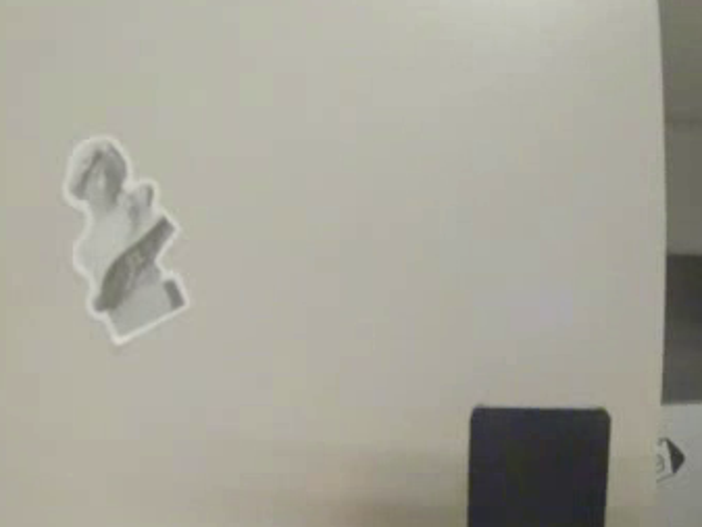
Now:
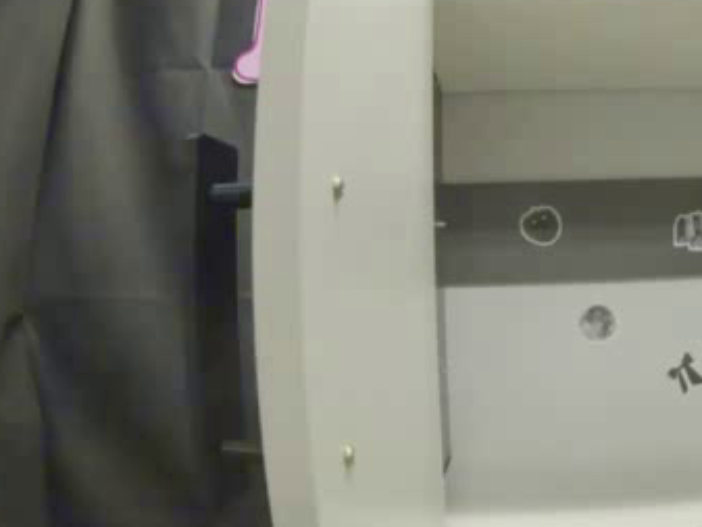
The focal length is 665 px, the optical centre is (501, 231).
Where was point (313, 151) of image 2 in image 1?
moved
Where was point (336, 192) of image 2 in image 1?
moved
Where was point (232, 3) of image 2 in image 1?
out of view
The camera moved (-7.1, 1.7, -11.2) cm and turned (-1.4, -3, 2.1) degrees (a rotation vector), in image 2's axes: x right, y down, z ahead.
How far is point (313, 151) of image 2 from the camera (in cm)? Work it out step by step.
Match in image 1: it moved, so can't triangulate
Depth by eye: about 8.2 cm
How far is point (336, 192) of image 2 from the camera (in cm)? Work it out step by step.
Match in image 1: it moved, so can't triangulate
Depth by eye: about 9.2 cm
